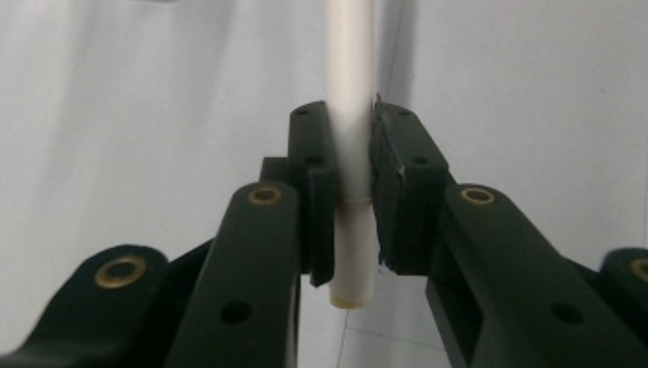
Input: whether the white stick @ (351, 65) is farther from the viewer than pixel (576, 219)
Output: no
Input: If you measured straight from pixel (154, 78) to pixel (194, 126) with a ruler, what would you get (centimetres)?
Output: 2.9 cm
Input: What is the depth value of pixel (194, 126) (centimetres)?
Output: 16.0 cm
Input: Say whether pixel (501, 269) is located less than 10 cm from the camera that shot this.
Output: yes
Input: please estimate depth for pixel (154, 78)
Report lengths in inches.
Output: 6.5 in
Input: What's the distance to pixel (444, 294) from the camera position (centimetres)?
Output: 8.0 cm
